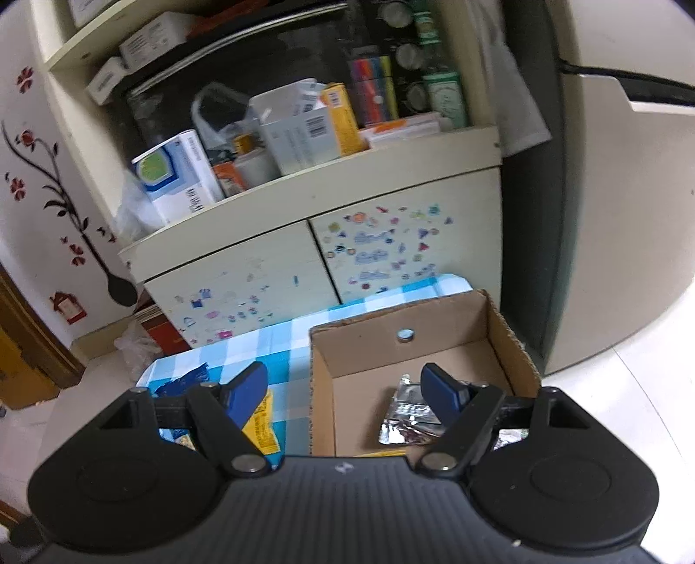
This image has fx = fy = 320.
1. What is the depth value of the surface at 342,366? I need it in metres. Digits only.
0.348
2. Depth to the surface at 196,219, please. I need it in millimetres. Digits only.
365
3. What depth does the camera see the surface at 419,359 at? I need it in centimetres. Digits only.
34.4
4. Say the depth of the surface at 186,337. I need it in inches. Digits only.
18.8
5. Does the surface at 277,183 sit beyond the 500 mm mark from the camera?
no
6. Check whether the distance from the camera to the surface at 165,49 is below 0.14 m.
no
